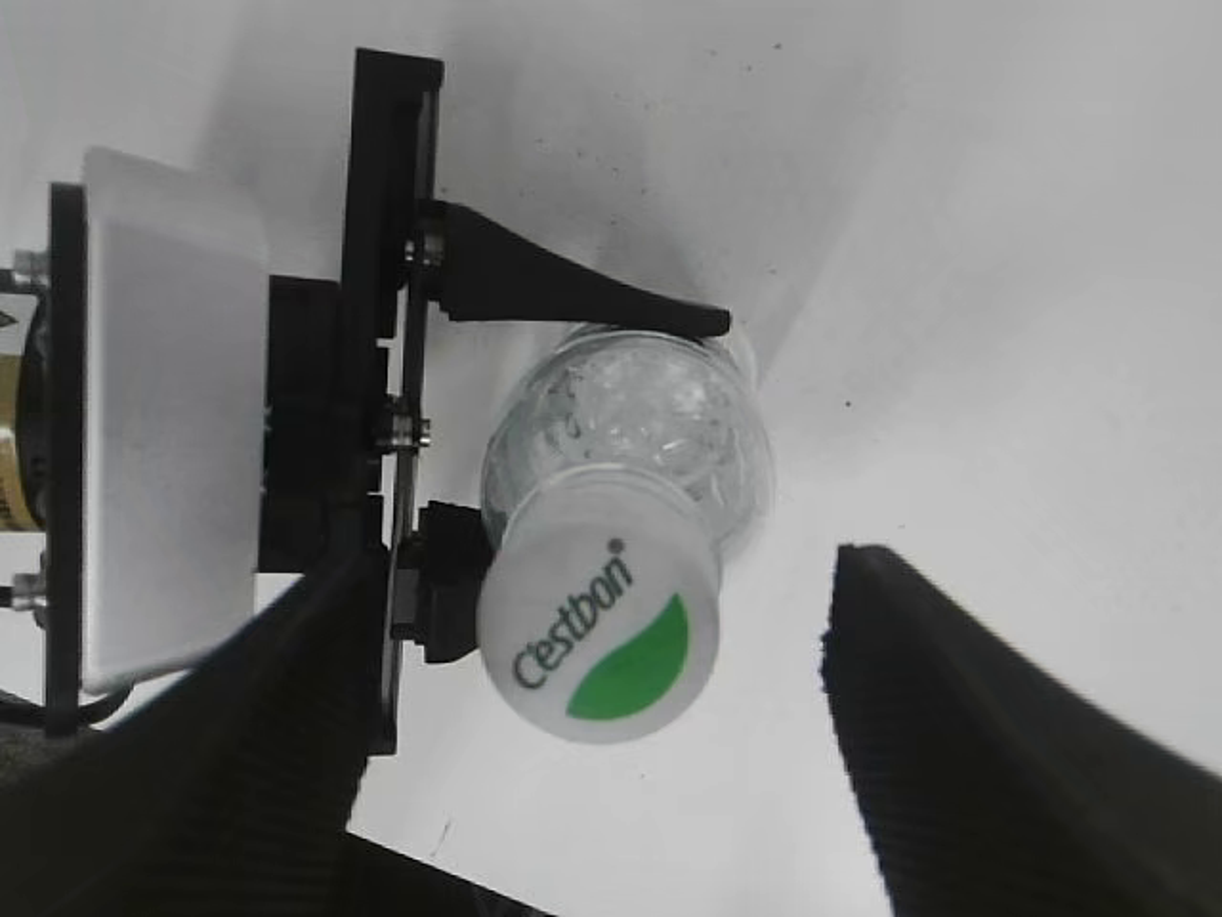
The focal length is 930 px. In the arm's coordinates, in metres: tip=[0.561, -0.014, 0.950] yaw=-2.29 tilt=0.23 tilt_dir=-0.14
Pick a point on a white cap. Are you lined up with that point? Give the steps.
White cap: at (604, 577)
Going straight down, the gripper lands at: (606, 620)
Gap right in the image ≈ 0.000 m
Gap up in the image ≈ 0.007 m
Image right, in the arm's axes = (cos(yaw), sin(yaw)) = (cos(-2.29), sin(-2.29)) = (-0.659, -0.752)
Image up, in the arm's axes = (-sin(yaw), cos(yaw)) = (0.752, -0.659)
Move = gap right × image right + gap up × image up = 0.000 × (-0.659, -0.752) + 0.007 × (0.752, -0.659) = (0.005, -0.005) m
New position = tip + move = (0.561, -0.014) + (0.005, -0.005) = (0.566, -0.019) m
Distance to move = √(0.005² + (-0.005)²) = 0.007 m
Lined up (within 0.02 m)? 0.007 < 0.02, so yes
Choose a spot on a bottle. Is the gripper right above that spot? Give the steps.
Bottle: at (587, 516)
Going straight down, the gripper lands at: (606, 620)
Gap right in the image ≈ -0.003 m
Gap up in the image ≈ 0.014 m
Image right, in the arm's axes = (cos(yaw), sin(yaw)) = (cos(-2.29), sin(-2.29)) = (-0.659, -0.752)
Image up, in the arm's axes = (-sin(yaw), cos(yaw)) = (0.752, -0.659)
Move = gap right × image right + gap up × image up = -0.003 × (-0.659, -0.752) + 0.014 × (0.752, -0.659) = (0.013, -0.007) m
New position = tip + move = (0.561, -0.014) + (0.013, -0.007) = (0.574, -0.021) m
Distance to move = √(0.013² + (-0.007)²) = 0.015 m
Lined up (within 0.02 m)? 0.015 < 0.02, so yes
